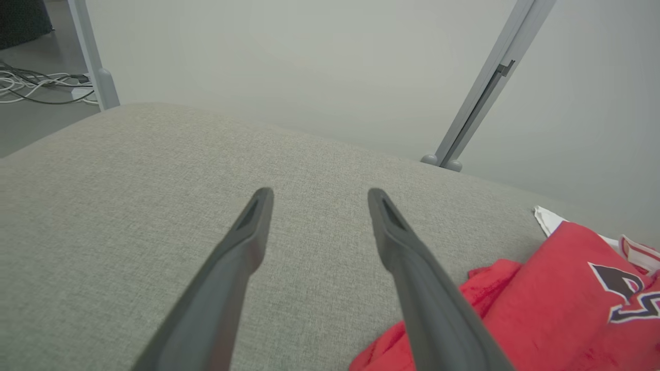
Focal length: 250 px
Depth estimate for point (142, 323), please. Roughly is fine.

15 cm

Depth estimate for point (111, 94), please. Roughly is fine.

75 cm

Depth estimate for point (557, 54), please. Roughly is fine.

49 cm

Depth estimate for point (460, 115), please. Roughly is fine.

60 cm

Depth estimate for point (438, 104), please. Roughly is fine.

59 cm

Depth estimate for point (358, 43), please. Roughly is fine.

55 cm

